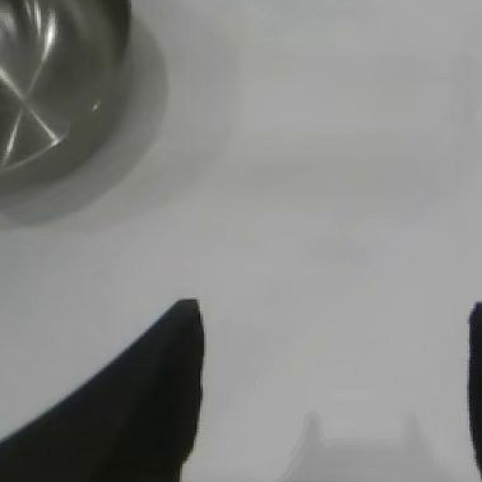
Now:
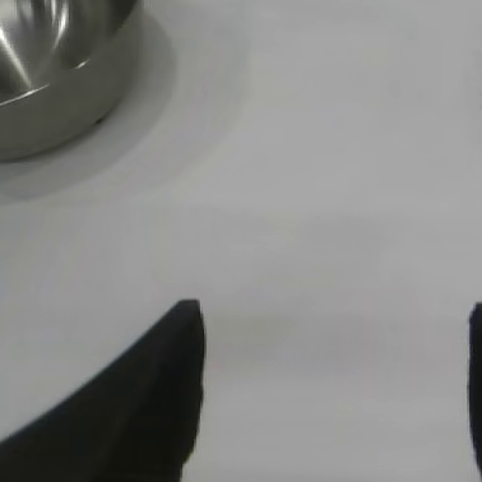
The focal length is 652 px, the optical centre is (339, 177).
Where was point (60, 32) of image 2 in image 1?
[48, 43]
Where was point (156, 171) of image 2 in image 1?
[156, 197]
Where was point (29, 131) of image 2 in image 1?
[37, 178]
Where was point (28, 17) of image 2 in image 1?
[11, 30]
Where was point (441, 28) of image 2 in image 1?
[422, 30]
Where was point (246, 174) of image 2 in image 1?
[241, 199]
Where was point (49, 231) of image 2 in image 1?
[65, 262]
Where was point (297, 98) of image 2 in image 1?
[284, 114]
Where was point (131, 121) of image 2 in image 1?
[128, 142]
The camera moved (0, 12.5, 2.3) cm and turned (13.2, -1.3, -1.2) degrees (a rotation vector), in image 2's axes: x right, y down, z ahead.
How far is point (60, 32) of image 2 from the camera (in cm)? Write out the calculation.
Same point in image 1: (48, 43)
Lens distortion: small
Without the rotation = (48, 43) rotated by (-13.2, 1.3, 1.2) degrees = (73, 190)
Parallax in y = 190 - 32 = 158 px
Pixels from centre = 190 - 177 = 13 px
Depth = (focal length * move down - pixels from centre * move ahead) / parallax = (652 * 12.5 - 13 * 2.3) / 158 = (8150 - 29.9) / 158 = 8120.1 / 158 = 51.4 cm
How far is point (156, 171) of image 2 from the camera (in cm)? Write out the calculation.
Same point in image 1: (156, 197)
Lens distortion: small
Without the rotation = (156, 197) rotated by (-13.2, 1.3, 1.2) degrees = (164, 347)
Parallax in y = 347 - 171 = 176 px
Pixels from centre = 347 - 177 = 170 px
Depth = (focal length * move down - pixels from centre * move ahead) / parallax = (652 * 12.5 - 170 * 2.3) / 176 = (8150 - 391) / 176 = 7759 / 176 = 44.1 cm
